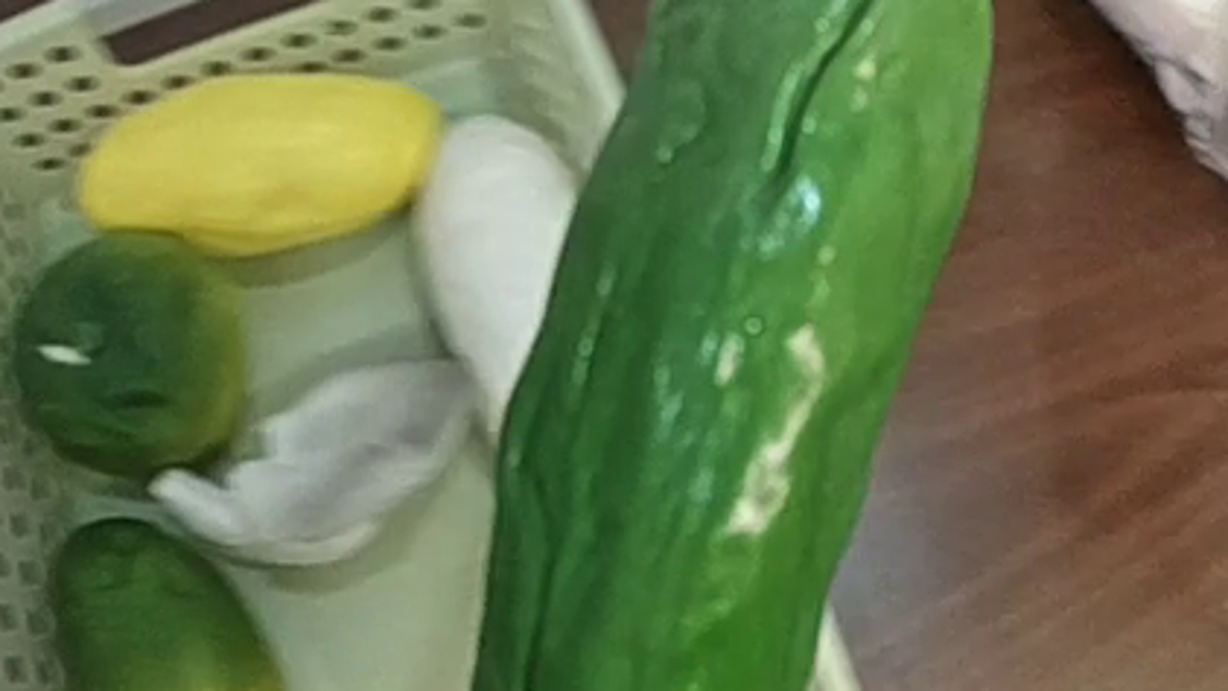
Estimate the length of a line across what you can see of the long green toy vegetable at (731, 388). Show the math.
Actual size: about 3.1 cm
Endpoints: (543, 327), (879, 436)
Apparent size = sqrt((879 - 543)^2 + (436 - 327)^2) = 353 px
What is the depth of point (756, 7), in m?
0.076
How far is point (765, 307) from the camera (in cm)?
7.4
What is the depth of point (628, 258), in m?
0.081
